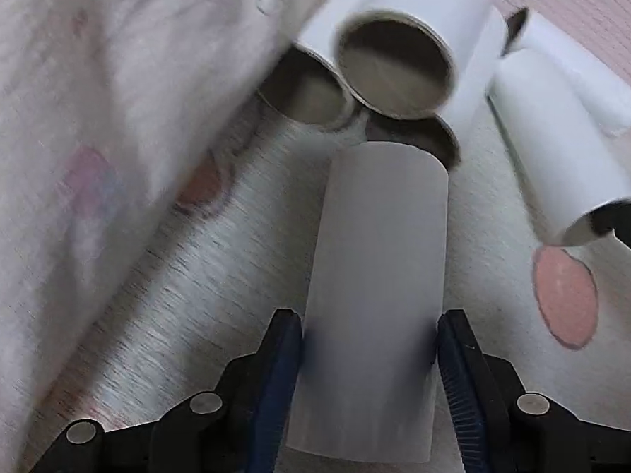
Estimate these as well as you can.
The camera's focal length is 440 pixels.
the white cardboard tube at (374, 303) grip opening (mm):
38
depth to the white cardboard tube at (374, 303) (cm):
11
